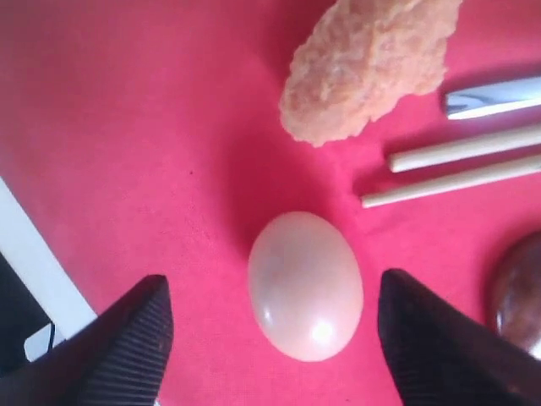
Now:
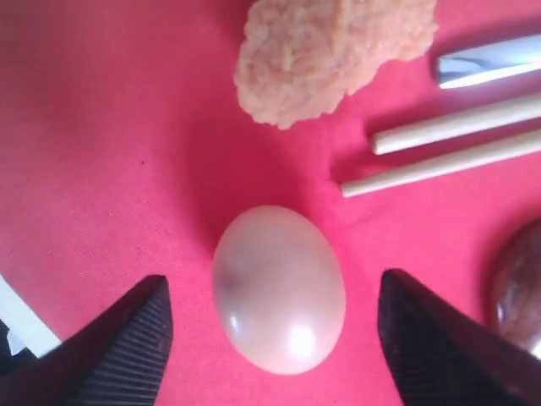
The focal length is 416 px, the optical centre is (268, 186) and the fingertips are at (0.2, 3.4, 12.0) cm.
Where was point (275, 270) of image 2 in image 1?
[303, 267]
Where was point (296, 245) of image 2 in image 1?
[322, 245]
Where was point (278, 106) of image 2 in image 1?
[314, 129]
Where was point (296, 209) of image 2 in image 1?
[322, 215]
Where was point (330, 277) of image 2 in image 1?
[349, 278]
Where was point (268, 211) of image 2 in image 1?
[298, 216]
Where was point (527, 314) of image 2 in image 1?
[524, 317]
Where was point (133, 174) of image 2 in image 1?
[182, 182]
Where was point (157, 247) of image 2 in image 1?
[198, 247]
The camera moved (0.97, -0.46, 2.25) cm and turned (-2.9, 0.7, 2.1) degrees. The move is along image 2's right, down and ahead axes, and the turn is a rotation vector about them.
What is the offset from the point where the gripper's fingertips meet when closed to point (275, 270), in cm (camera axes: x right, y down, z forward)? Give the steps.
In image 1: (303, 267)
Lens distortion: small
With the camera's turn undone = (303, 267) rotated by (2.9, -0.7, -2.1) degrees = (300, 244)
Shift in y = 244 - 270 = -26 px
Pixels from centre = 244 - 186 = 58 px
Depth = (focal length × move down - pixels from centre × move ahead) / shift = (416 × (-0.46) - 58 × 2.25) / (-26) = (-191.36 - 130.5) / (-26) = -321.86 / (-26) = 12.4 cm
Right of the camera = (x - centre x) × depth / focal length = (275 - 268) × 12.4 / 416 = 0.2 cm
Down from the camera = (y - centre y) × depth / focal length = (270 - 186) × 12.4 / 416 = 2.5 cm
Offset = (right, down, depth) - fingertips = (0.2, 2.5, 12.4) - (0.2, 3.4, 12.0) = (0.0, -0.9, 0.4) cm
Would closing now pinch that exact spot? maybe
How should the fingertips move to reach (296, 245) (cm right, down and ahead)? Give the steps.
In image 1: (322, 245)
Lens distortion: small
With the camera's turn undone = (322, 245) rotated by (2.9, -0.7, -2.1) degrees = (318, 222)
Shift in y = 222 - 245 = -23 px
Pixels from centre = 222 - 186 = 36 px
Depth = (focal length × move down - pixels from centre × move ahead) / shift = (416 × (-0.46) - 36 × 2.25) / (-23) = (-191.36 - 81) / (-23) = -272.36 / (-23) = 11.8 cm
Right of the camera = (x - centre x) × depth / focal length = (296 - 268) × 11.8 / 416 = 0.8 cm
Down from the camera = (y - centre y) × depth / focal length = (245 - 186) × 11.8 / 416 = 1.7 cm
Offset = (right, down, depth) - fingertips = (0.8, 1.7, 11.8) - (0.2, 3.4, 12.0) = (0.6, -1.7, -0.2) cm
Would closing now pinch that exact spot? maybe
